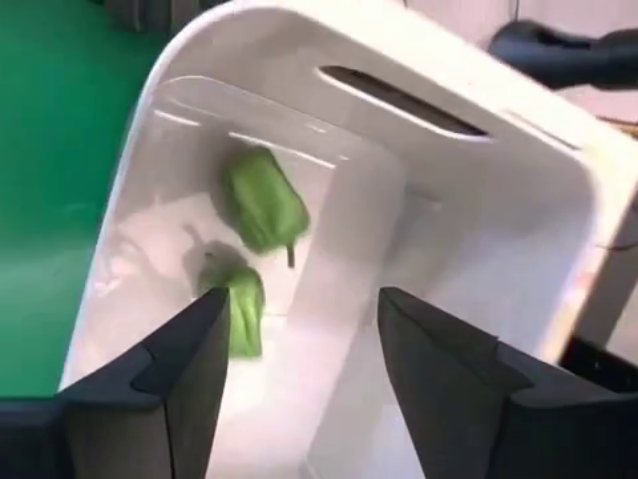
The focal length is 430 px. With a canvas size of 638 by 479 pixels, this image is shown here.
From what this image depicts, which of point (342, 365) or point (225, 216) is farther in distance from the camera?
point (342, 365)

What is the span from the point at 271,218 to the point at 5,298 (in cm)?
10.1

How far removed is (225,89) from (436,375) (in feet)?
0.390

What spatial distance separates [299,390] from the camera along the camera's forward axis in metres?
0.216

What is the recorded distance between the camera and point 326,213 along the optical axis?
19.6cm

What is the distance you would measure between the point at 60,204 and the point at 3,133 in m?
0.029

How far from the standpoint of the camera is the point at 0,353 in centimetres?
14.9

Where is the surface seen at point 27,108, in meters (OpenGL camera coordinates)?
(-0.097, 0.044, -0.134)

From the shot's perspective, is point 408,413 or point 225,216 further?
point 225,216

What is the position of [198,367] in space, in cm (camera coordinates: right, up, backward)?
(-2.0, -2.1, -6.9)

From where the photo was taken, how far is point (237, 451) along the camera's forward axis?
0.207 m

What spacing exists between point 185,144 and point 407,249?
0.375 feet

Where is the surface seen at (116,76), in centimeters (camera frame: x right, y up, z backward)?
(-7.1, 5.7, -14.5)

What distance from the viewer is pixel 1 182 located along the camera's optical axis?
0.136m

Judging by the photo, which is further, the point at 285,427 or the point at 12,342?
the point at 285,427

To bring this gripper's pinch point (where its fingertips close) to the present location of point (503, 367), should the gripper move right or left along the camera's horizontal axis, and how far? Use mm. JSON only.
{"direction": "right", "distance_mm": 29}

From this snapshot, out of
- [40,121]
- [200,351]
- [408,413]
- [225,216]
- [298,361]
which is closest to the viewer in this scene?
[200,351]

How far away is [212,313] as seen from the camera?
8.5 centimetres

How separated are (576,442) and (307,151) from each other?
5.74 inches

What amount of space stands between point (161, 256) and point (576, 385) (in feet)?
0.455

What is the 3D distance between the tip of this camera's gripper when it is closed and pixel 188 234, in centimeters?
7.9

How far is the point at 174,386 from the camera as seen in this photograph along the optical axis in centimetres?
5.9

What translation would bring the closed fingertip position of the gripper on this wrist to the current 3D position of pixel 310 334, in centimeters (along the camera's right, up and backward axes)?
(-0.4, -2.7, -10.1)

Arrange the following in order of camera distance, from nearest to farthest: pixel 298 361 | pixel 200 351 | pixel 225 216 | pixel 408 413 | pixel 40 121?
pixel 200 351 → pixel 408 413 → pixel 40 121 → pixel 225 216 → pixel 298 361

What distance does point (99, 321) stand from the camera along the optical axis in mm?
161

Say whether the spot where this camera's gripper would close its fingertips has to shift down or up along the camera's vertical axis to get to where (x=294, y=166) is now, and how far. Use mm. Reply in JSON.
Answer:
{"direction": "up", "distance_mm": 49}

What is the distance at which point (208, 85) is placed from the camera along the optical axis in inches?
5.85
